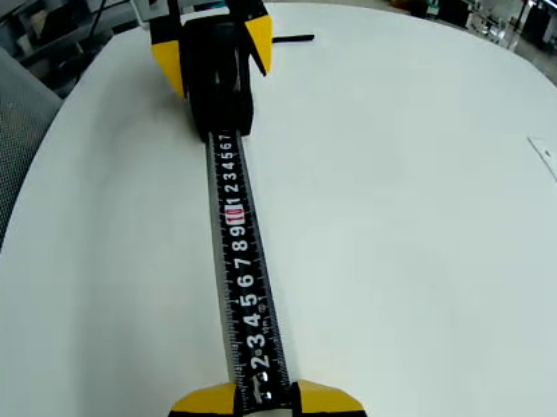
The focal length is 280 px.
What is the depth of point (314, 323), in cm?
13.9
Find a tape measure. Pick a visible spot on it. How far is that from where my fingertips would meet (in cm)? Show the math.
Where the fingertips would meet: at (278, 381), depth ≈ 12.5 cm
Tape measure: at (252, 334), depth ≈ 12.6 cm
Ahead = object depth - fingertip depth = 12.6 - 12.5 = 0.1 cm
Right of the fingertips ≈ -1.2 cm
Down from the fingertips ≈ -2.4 cm
Distance = √(ahead² + right² + down²) = √(0.1² + (-1.2)² + (-2.4)²) = 2.7 cm
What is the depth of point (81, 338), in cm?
13.4
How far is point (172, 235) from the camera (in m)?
0.16
